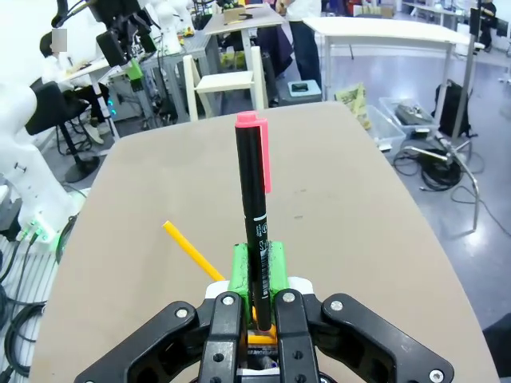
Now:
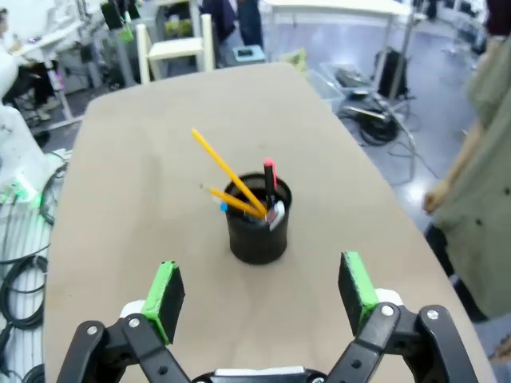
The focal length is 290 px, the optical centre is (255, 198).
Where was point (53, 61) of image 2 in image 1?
[102, 88]
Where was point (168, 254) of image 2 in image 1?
hidden
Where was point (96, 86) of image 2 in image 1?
[146, 116]
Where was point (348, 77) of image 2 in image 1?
[409, 114]
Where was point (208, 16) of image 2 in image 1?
[257, 48]
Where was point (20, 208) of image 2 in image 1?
[40, 248]
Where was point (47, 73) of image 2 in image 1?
[97, 99]
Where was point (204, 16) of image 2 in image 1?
[253, 48]
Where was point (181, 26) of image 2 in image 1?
[236, 58]
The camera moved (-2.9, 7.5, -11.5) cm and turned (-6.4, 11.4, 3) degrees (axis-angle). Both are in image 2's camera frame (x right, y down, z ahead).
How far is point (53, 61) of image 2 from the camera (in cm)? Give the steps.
Match in image 1: (102, 88)
Lens distortion: too large to triangulate
Depth ≈ 203.3 cm
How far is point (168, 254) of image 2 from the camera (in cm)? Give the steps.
Match in image 1: hidden, so can't triangulate
Depth ≈ 39.1 cm
